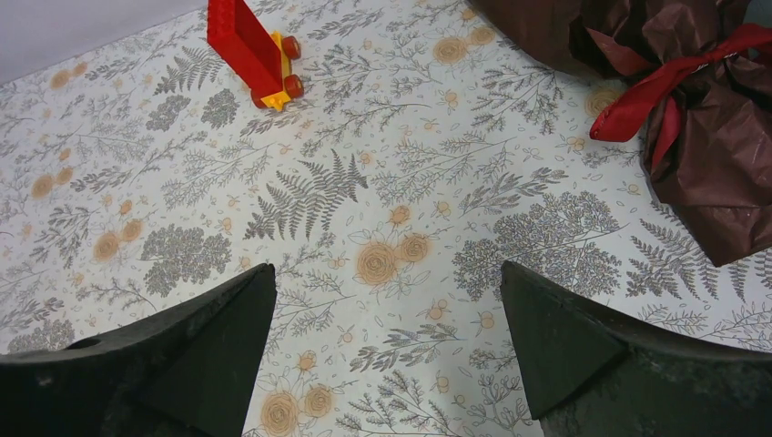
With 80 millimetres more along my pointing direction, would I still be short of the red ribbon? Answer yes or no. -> Yes
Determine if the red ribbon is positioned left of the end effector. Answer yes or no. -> No
